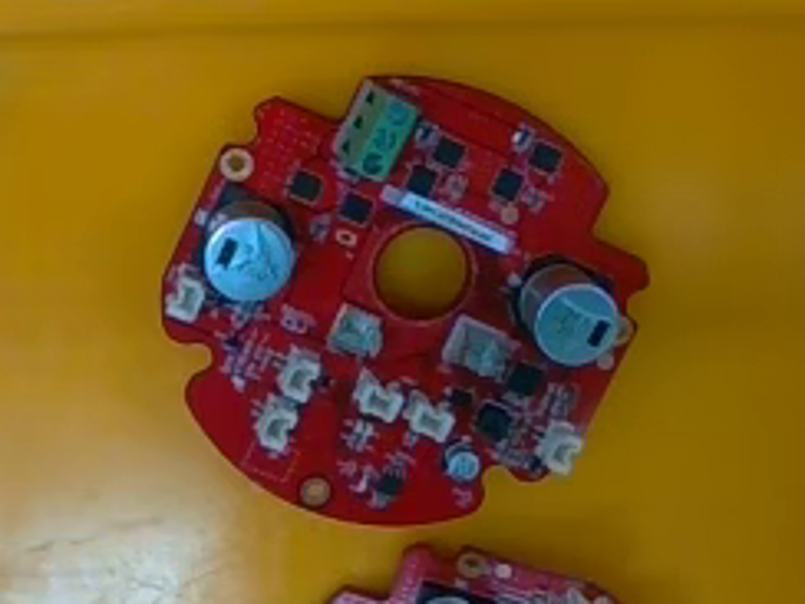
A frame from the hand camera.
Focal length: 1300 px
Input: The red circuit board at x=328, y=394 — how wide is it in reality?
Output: 91 mm.
